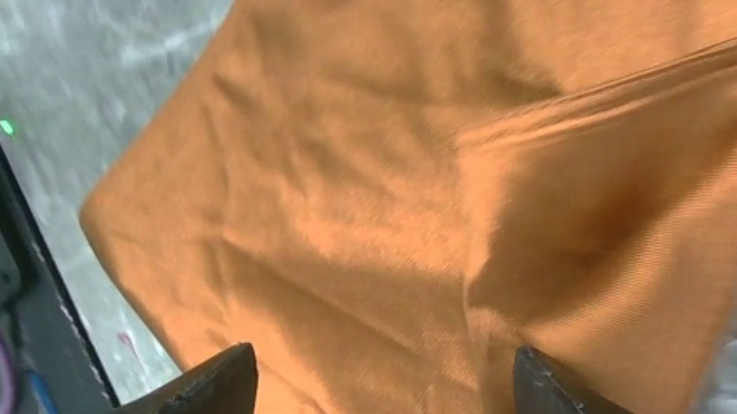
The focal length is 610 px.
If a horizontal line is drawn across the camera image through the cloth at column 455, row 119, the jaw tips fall below it.
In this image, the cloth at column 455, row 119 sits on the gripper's right.
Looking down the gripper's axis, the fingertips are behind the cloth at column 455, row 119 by 78 mm.
